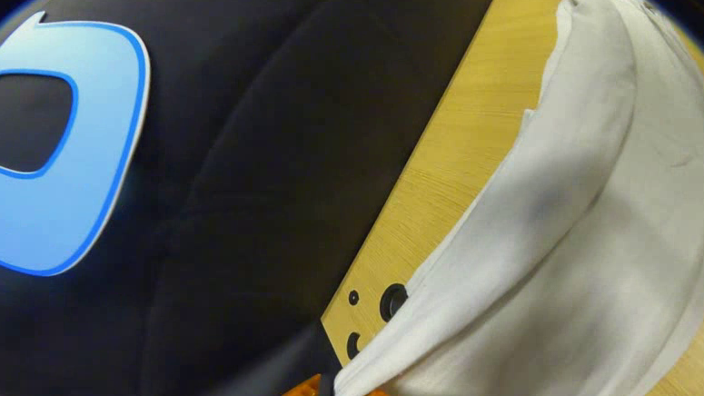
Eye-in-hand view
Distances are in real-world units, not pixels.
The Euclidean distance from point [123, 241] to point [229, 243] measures 12.4 cm.
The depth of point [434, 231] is 34.5 cm.
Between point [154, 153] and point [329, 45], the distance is 22.7 cm.
